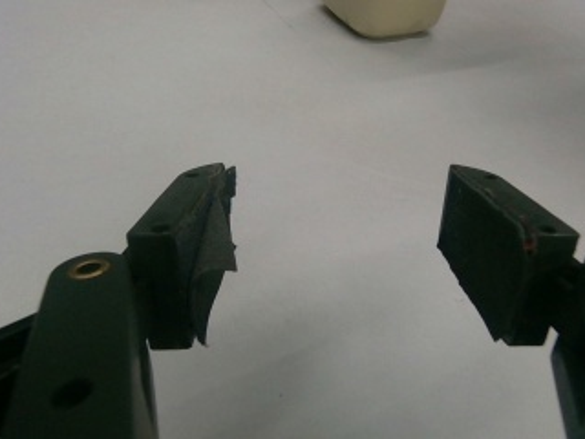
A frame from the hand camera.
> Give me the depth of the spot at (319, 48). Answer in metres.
0.279 m, roughly.
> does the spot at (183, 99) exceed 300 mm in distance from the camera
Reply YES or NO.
NO.
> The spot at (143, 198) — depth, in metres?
The spot at (143, 198) sits about 0.172 m away.
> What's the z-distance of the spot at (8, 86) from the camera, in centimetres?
Somewhere near 21.3 cm.
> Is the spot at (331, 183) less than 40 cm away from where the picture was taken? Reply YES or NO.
YES.
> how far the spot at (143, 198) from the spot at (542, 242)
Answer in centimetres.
They're about 14.9 cm apart.
